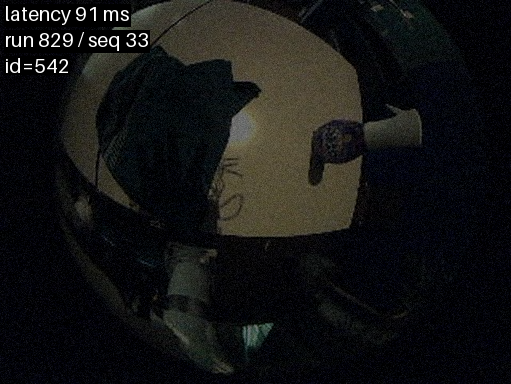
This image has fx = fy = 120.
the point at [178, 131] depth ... 6.6 in
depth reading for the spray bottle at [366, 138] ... 7.0 in
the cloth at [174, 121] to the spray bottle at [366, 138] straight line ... 13.2 in
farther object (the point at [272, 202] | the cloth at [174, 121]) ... The point at [272, 202]
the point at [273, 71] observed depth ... 11.3 in
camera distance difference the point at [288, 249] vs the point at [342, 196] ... 37.4 in
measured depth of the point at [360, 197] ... 41.3 in
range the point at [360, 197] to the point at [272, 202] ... 49.7 in
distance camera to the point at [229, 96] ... 8.3 in
